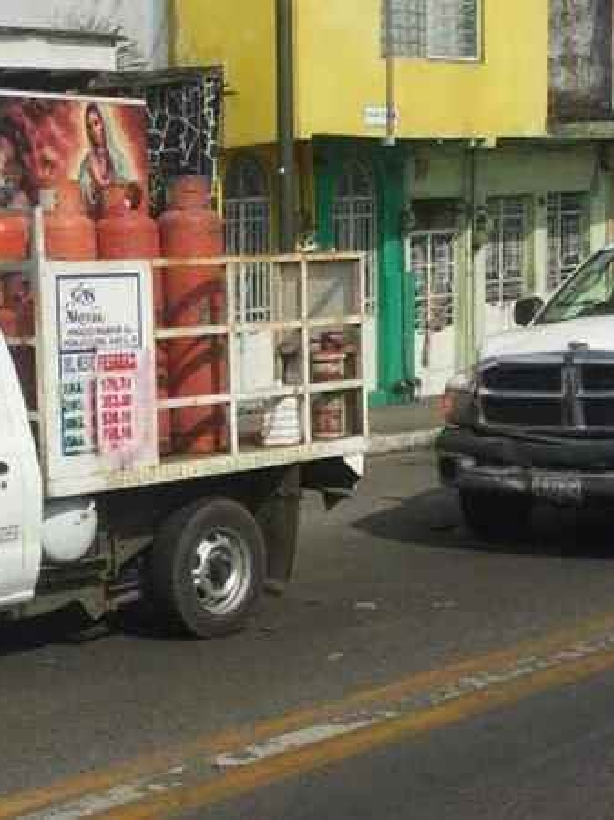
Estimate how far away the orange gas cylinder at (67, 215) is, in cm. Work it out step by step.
Edge pixels: (70, 181), (70, 260)
Physical size ≈ 36.5 cm
Apparent size = 260 - 181 = 79 px
Focal length ≈ 1810 px
Depth = focal length · physical size / apparent size = 1810 · 36.5 / 79 = 836.3 cm
